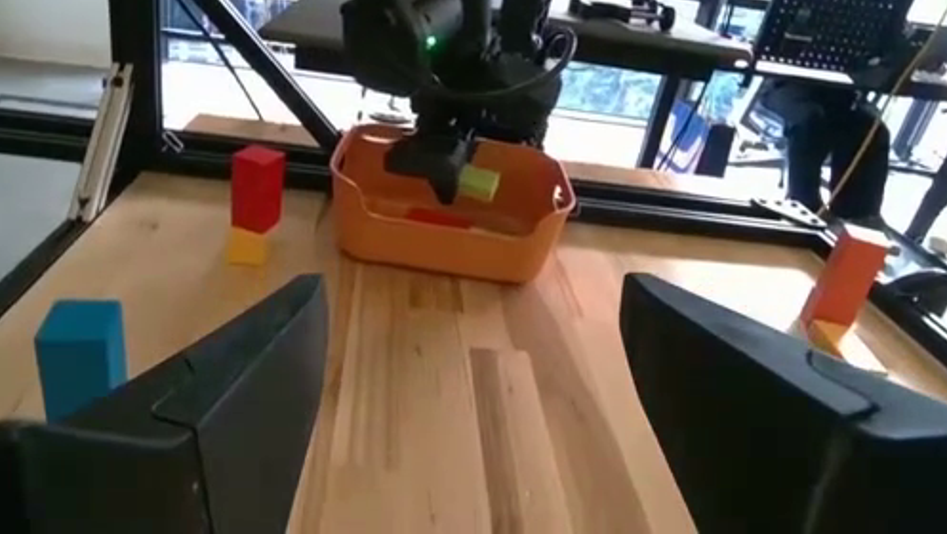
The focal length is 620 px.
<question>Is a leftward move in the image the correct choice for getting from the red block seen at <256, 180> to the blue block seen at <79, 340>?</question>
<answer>yes</answer>
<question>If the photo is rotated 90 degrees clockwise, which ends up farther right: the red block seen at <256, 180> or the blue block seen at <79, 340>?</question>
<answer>the red block</answer>
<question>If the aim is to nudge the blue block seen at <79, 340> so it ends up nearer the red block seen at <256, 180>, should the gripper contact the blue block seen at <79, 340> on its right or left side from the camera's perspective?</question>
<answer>left</answer>
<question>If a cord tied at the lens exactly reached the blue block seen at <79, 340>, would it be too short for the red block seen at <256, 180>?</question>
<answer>yes</answer>
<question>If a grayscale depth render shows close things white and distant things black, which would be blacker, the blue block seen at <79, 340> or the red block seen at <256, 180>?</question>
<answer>the red block</answer>
